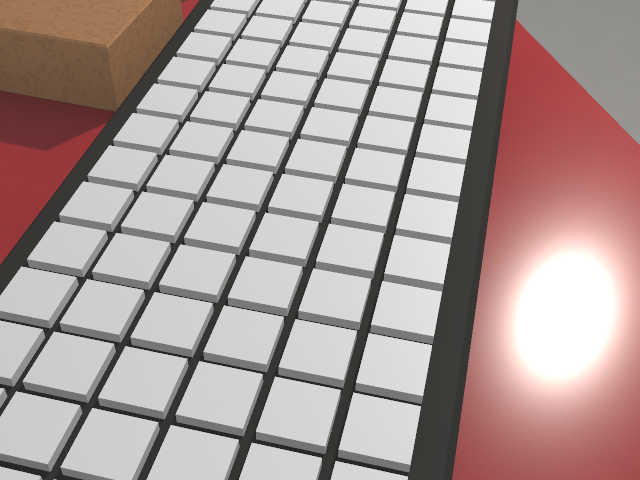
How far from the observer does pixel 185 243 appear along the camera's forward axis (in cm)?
23.7

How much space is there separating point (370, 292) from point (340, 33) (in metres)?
0.141

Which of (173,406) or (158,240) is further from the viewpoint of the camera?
(158,240)

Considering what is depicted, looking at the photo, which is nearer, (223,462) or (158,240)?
(223,462)

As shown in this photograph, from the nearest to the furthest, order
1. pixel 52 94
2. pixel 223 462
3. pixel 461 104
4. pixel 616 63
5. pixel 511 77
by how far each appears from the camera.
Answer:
pixel 223 462, pixel 461 104, pixel 52 94, pixel 511 77, pixel 616 63

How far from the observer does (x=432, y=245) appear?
235 mm

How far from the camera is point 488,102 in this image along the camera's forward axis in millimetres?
294

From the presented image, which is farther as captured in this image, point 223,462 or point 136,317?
point 136,317

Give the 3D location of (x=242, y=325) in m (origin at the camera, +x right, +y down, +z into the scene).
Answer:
(-0.020, 0.022, 0.211)

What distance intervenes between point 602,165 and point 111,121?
17.0 cm

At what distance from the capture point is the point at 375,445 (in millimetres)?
186

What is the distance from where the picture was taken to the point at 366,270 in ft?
0.745

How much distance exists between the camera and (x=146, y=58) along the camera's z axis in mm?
323

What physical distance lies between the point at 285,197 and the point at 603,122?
137mm

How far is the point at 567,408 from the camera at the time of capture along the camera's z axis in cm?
21.7

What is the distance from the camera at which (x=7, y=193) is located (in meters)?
0.277

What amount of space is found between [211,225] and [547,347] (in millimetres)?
100

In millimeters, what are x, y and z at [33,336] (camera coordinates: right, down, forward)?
(-71, 24, 207)

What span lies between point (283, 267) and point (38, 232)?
0.238ft

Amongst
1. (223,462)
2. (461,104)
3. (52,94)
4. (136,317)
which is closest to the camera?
(223,462)

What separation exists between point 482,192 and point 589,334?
53 millimetres

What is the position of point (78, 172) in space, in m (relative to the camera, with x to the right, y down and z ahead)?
(-0.075, -0.021, 0.261)

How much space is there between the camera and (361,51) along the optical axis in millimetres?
313
